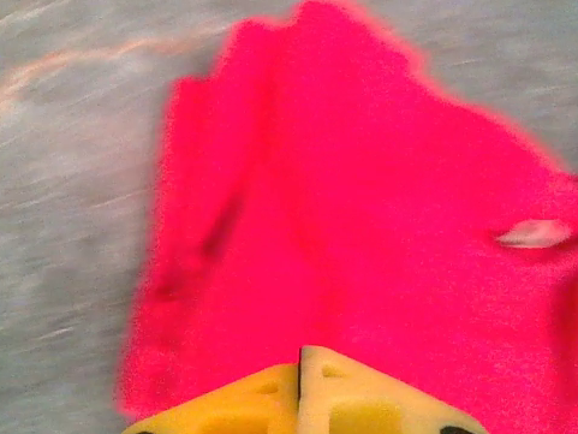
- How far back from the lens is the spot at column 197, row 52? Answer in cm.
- 18.2 cm
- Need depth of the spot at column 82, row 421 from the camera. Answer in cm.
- 16.5 cm
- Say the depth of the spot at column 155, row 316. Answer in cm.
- 15.0 cm
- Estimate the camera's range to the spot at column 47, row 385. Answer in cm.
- 16.0 cm
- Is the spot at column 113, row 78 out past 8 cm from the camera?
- yes
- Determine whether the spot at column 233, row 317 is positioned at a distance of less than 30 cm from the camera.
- yes
